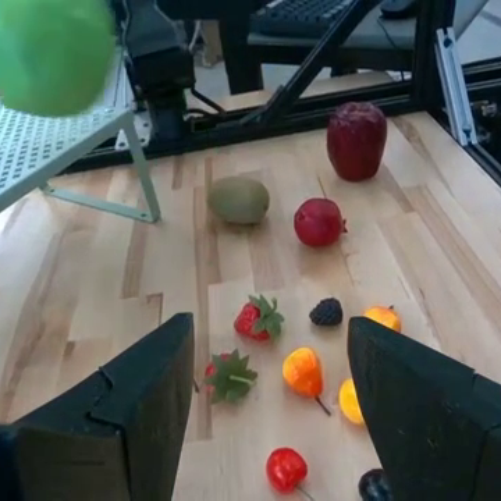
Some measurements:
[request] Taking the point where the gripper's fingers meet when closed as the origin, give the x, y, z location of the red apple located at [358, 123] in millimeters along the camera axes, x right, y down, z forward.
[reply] (126, -159, 370)
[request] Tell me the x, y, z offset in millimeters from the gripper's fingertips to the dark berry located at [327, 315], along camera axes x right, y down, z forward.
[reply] (68, 30, 254)
